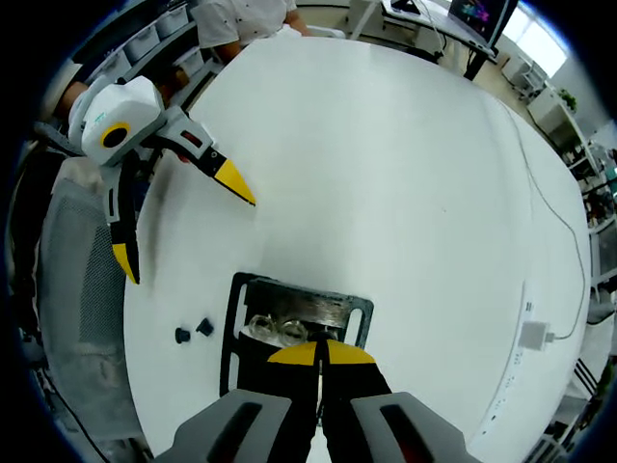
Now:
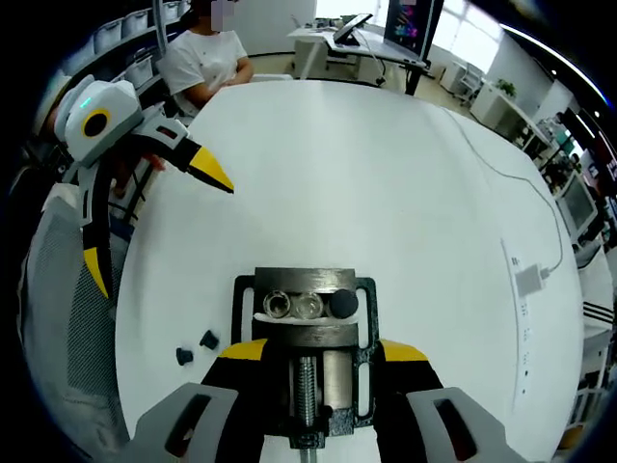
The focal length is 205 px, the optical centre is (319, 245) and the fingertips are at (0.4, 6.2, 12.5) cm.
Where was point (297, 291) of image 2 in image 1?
[286, 316]
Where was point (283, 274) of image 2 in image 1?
[278, 296]
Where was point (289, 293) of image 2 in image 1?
[277, 318]
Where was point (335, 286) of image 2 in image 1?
[325, 318]
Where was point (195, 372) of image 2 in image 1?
[191, 353]
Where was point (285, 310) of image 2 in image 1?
[270, 331]
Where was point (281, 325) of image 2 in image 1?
[262, 343]
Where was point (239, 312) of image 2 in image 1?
[234, 305]
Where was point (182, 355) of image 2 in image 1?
[181, 334]
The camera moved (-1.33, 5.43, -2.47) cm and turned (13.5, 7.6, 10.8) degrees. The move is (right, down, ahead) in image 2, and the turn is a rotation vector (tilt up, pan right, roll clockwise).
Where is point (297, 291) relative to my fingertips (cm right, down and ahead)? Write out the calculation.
Match in image 1: (286, 316)
Lens distortion: small
Corrected for the turn = (286, 316) rotated by (-13.5, -7.6, -10.8) degrees = (273, 388)
Parallax in y = 388 - 291 = 97 px
Pixels from centre = 388 - 245 = 143 px
Depth = (focal length · move down - pixels from centre · move ahead) / parallax = (205 · 5.43 - 143 · (-2.47)) / 97 = (1113.15 - (-353.21)) / 97 = 1466.36 / 97 = 15.1 cm
Right of the camera = (x - centre x) · depth / focal length = (297 - 319) · 15.1 / 205 = -1.6 cm
Down from the camera = (y - centre y) · depth / focal length = (291 - 245) · 15.1 / 205 = 3.4 cm
Offset = (right, down, depth) - fingertips = (-1.6, 3.4, 15.1) - (0.4, 6.2, 12.5) = (-2.0, -2.8, 2.6) cm
Between the fingers? no
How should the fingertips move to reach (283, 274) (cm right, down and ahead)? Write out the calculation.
Match in image 1: (278, 296)
Lens distortion: small
Corrected for the turn = (278, 296) rotated by (-13.5, -7.6, -10.8) degrees = (260, 365)
Parallax in y = 365 - 274 = 91 px
Pixels from centre = 365 - 245 = 120 px
Depth = (focal length · move down - pixels from centre · move ahead) / parallax = (205 · 5.43 - 120 · (-2.47)) / 91 = (1113.15 - (-296.4)) / 91 = 1409.55 / 91 = 15.5 cm
Right of the camera = (x - centre x) · depth / focal length = (283 - 319) · 15.5 / 205 = -2.7 cm
Down from the camera = (y - centre y) · depth / focal length = (274 - 245) · 15.5 / 205 = 2.2 cm
Offset = (right, down, depth) - fingertips = (-2.7, 2.2, 15.5) - (0.4, 6.2, 12.5) = (-3.1, -4.0, 3.0) cm
Between the fingers? no
